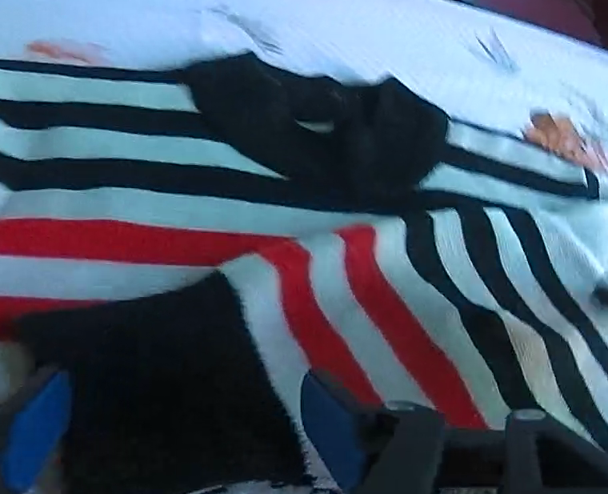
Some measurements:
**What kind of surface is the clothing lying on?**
A white fabric with a floral-looking pattern

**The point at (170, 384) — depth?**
17.9 centimeters

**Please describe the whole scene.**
A knitted garment with black, red and pale stripes lies partly folded on a white patterned cloth. It has a black collar near the top and a solid black section at the lower left. Dark gripper parts with blue pads reach in from the bottom edge.

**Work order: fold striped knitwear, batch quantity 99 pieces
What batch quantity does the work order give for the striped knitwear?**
The work order gives a batch quantity of 99 pieces.

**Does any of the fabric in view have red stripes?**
Yes, it does.

